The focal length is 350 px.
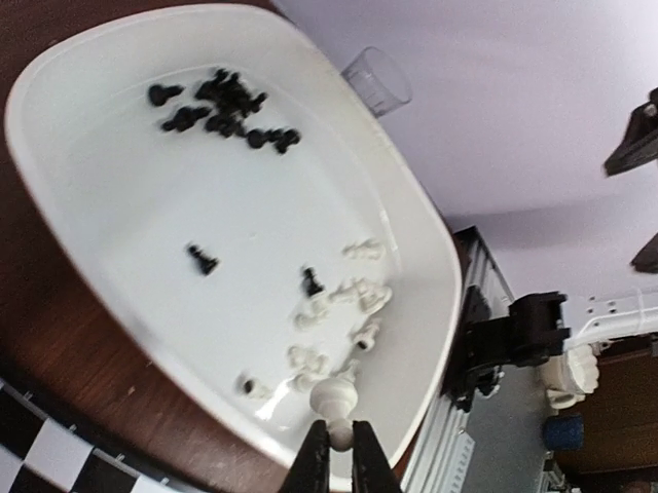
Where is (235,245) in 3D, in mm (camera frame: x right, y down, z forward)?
(-81, -9, 267)

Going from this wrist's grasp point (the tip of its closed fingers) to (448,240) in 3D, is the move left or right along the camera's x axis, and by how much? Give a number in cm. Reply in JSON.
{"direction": "right", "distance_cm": 11.3}

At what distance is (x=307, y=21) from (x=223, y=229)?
16.21 inches

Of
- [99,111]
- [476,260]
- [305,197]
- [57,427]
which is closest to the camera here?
[57,427]

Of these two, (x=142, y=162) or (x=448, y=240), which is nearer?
(x=142, y=162)

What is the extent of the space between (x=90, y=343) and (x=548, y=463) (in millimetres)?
862

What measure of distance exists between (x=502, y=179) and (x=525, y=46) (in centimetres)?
21.8

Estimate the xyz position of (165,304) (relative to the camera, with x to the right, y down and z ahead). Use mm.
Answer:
(-118, 32, 214)

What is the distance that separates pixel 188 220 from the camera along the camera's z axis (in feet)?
0.800

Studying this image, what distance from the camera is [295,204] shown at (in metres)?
0.323

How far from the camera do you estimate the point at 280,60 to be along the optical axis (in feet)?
0.977

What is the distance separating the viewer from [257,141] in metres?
0.299

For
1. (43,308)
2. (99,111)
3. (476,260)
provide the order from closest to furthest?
(43,308) → (99,111) → (476,260)

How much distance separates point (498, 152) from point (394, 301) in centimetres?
31.3

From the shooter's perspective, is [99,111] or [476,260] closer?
[99,111]

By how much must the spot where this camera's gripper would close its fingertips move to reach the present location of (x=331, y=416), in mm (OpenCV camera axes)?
(-3, -5, 4)

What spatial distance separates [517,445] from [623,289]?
367 mm

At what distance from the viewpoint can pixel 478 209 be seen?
0.568 m

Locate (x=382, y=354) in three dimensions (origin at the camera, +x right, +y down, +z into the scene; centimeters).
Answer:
(4.2, 9.1, 31.4)

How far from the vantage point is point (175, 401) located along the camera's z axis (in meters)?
0.202

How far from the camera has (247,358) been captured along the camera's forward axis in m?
0.245

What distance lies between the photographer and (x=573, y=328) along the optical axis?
0.338 metres

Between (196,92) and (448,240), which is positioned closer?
(196,92)

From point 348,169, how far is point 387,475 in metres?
0.320

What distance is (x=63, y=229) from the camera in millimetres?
119

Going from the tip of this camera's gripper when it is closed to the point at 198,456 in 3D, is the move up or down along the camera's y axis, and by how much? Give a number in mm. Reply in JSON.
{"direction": "down", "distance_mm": 84}

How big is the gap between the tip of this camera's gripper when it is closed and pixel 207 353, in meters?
0.162
